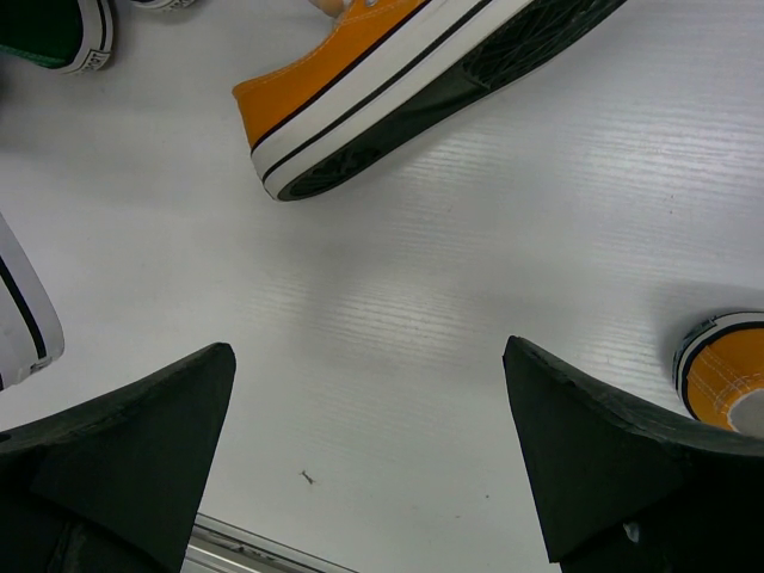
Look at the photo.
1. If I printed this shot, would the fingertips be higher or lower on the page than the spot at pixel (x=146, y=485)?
The fingertips are higher in the shot.
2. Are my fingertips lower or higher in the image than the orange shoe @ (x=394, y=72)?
The fingertips are lower in the image.
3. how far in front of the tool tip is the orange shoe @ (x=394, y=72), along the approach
0.114 m from the fingertips.
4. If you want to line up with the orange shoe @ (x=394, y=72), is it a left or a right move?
Going by the photo, right.
